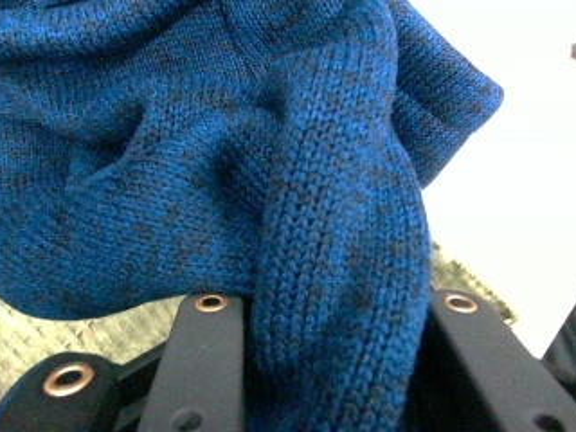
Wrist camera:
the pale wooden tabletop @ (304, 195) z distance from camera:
no pale wooden tabletop in this image
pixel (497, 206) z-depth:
35.7 cm
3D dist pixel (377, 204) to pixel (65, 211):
6.9 cm
